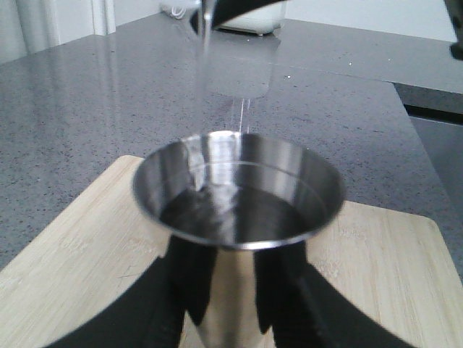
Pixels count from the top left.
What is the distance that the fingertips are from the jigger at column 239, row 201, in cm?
About 2.3 cm.
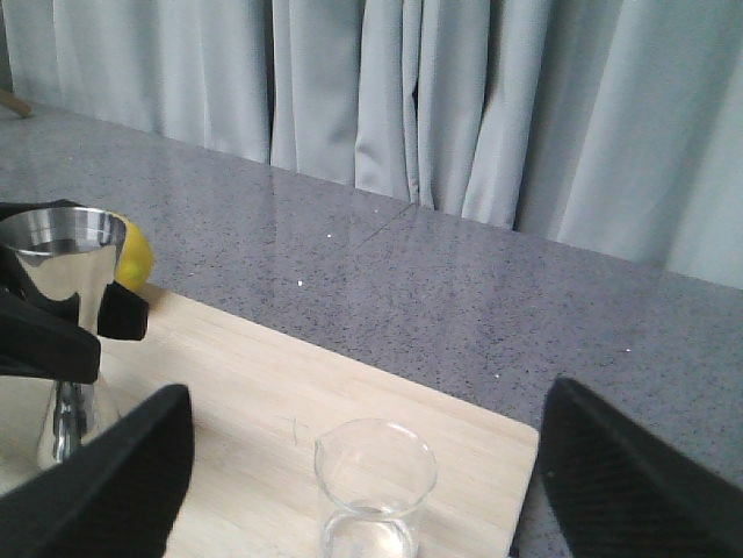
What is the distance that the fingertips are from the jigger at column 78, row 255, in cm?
About 15.4 cm.
